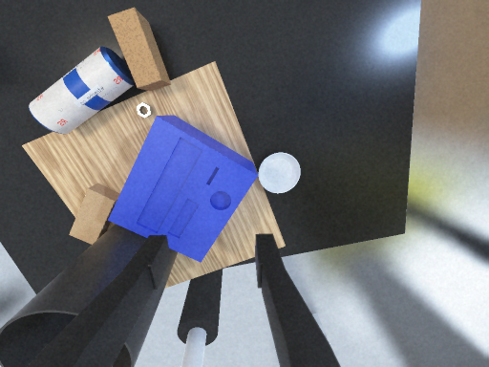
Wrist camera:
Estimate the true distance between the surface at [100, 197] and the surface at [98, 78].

18.0cm.

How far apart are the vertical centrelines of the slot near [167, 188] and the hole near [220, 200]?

7.4cm.

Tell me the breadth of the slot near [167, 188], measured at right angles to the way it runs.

3.3cm.

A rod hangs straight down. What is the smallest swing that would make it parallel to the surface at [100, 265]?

1 deg.

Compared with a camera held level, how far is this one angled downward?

71 deg.

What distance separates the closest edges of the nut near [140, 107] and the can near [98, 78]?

2.3cm.

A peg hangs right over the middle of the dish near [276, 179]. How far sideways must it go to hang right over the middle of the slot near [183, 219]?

15.9cm.

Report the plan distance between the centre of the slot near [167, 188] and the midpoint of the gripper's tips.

8.7cm.

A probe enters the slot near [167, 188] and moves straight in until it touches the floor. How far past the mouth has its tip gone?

0.4cm.

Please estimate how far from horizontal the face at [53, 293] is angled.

90 deg.

